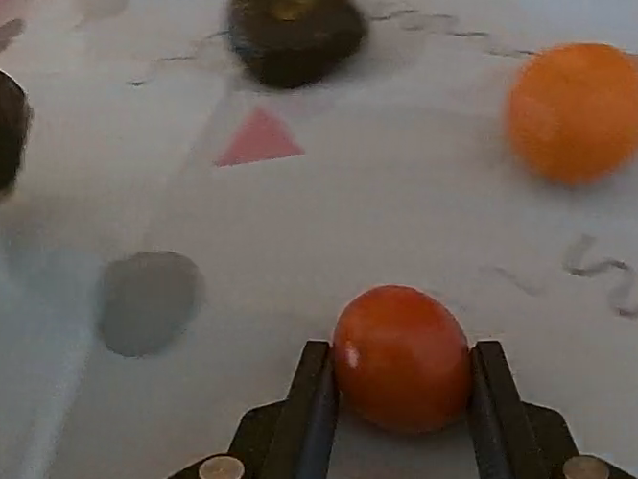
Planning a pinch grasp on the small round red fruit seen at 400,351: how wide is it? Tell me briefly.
It measures about 1.0 in.

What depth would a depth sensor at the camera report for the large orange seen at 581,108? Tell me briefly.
The depth is 5.6 in.

